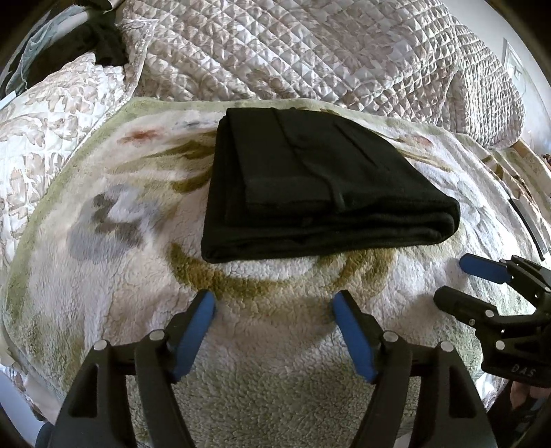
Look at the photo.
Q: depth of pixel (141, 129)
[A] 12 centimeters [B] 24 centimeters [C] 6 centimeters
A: B
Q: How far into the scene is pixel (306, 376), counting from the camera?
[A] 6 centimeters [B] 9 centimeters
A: B
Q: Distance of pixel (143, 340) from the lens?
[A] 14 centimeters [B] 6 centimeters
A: B
